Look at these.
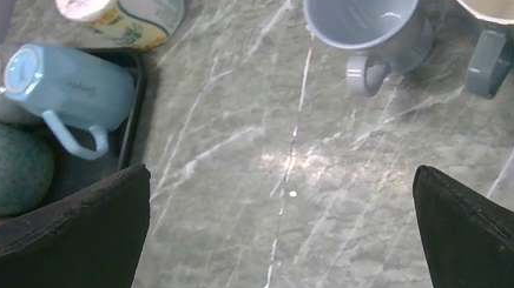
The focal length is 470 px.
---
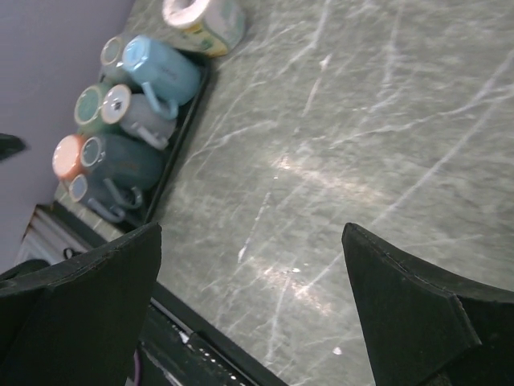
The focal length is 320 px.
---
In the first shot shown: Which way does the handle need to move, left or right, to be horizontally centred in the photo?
left
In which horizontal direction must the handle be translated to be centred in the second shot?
right
